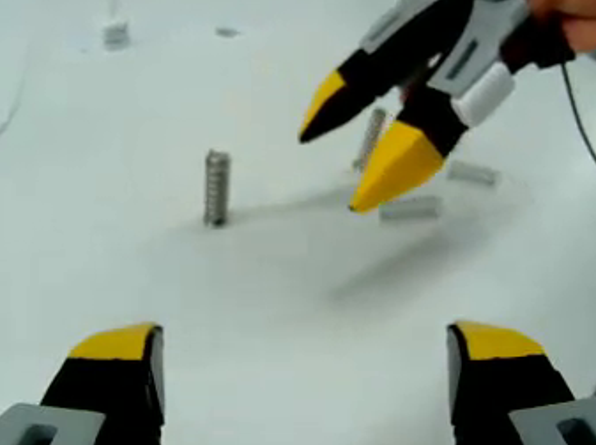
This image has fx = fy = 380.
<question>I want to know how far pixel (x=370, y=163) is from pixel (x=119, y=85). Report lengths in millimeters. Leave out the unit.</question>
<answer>306</answer>
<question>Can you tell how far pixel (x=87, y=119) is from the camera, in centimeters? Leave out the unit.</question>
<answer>30</answer>
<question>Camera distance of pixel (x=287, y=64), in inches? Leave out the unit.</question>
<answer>17</answer>
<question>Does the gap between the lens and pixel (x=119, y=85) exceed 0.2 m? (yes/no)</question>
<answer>Yes.</answer>
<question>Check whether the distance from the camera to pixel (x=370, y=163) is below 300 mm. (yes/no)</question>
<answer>Yes.</answer>
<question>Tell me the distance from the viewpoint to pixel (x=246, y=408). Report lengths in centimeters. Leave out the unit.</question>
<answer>17</answer>
